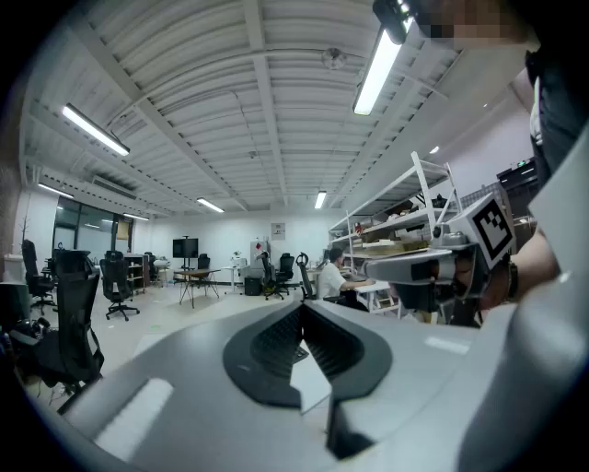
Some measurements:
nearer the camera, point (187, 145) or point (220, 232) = Point (187, 145).
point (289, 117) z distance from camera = 1.55 meters.
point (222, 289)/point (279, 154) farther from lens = Point (222, 289).
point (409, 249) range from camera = 1.33 meters.
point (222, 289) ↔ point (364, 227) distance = 4.02 meters.
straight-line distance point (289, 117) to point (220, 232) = 4.23 meters.
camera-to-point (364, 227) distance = 2.20 meters.
